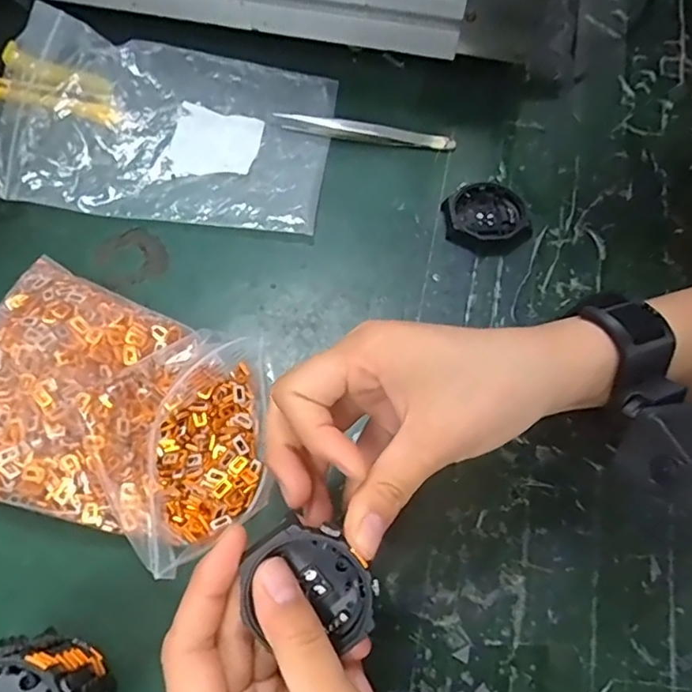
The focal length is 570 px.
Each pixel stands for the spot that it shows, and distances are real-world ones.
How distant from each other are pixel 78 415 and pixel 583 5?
1.621 feet

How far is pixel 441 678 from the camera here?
0.841 feet

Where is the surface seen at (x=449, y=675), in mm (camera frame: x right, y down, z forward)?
(48, 154, 257)

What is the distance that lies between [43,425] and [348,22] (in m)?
0.336

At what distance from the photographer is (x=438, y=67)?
1.468 feet

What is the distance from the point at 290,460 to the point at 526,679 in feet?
0.505

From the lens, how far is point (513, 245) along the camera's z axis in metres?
0.372

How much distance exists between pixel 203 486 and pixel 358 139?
0.864 ft

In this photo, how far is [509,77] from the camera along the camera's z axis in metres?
0.444

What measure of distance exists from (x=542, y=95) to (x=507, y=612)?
0.365 m

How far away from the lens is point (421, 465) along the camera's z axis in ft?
0.709

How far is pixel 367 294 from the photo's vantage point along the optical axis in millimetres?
358

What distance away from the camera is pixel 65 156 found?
0.389 m

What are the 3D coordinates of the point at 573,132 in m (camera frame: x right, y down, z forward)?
(0.162, -0.151, 0.420)

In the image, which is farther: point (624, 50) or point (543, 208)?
point (624, 50)

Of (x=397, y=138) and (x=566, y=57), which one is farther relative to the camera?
(x=566, y=57)

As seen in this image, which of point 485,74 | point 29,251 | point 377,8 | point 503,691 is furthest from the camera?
point 485,74

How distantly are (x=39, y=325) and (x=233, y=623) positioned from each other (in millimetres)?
186

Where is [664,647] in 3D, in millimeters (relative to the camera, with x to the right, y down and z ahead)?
(152, 144, 266)

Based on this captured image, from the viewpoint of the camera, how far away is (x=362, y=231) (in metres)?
0.384

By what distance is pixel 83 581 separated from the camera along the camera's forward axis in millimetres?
271

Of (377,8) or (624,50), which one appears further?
(624,50)

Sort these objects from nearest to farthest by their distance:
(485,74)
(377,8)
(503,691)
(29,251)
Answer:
(503,691), (29,251), (377,8), (485,74)
